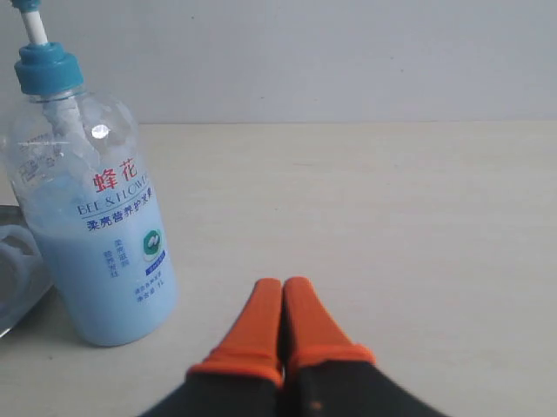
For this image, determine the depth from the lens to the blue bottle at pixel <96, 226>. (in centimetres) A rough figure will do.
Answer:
29 centimetres.
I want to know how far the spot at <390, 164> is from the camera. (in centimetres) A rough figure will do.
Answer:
58 centimetres.
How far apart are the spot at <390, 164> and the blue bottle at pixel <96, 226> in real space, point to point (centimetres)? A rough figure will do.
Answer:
40 centimetres.
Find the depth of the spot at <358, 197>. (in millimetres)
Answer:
512 millimetres.
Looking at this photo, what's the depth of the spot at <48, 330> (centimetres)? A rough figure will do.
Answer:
37 centimetres.
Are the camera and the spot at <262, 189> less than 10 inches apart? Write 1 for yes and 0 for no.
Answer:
0
